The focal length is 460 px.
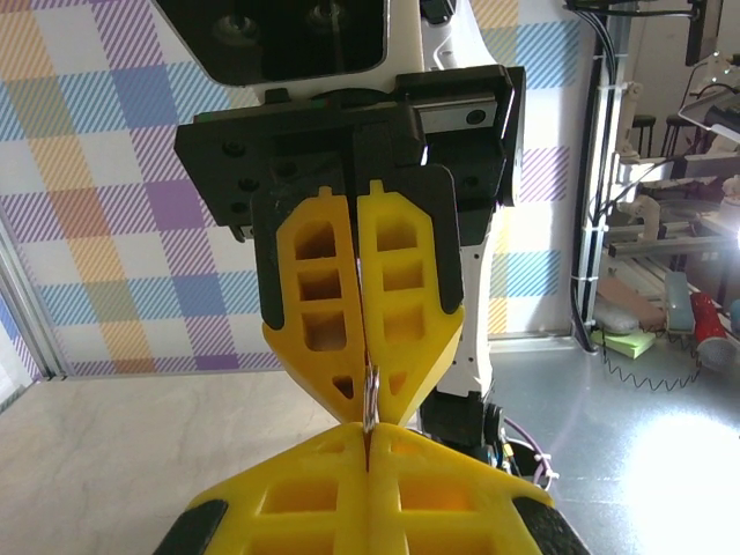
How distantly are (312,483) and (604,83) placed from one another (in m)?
0.73

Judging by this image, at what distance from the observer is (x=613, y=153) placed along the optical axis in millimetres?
674

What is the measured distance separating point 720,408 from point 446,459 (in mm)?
747

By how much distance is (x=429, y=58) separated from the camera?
284mm

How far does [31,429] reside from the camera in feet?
2.40

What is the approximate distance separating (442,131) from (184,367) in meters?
0.90

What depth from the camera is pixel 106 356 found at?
3.031 ft

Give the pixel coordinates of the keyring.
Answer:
(370, 399)

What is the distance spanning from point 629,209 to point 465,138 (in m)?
1.23

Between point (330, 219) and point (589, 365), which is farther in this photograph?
point (589, 365)

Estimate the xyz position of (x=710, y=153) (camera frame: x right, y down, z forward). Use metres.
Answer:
(0.543, -0.197, 0.703)

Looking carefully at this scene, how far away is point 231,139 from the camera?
127 mm

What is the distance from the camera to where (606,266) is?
1073mm

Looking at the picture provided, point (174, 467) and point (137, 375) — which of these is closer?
point (174, 467)

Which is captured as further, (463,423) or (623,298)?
(623,298)

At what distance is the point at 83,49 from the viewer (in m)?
0.68

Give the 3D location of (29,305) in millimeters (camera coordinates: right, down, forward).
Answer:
(-634, 51, 853)

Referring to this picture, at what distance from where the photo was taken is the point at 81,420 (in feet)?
2.42
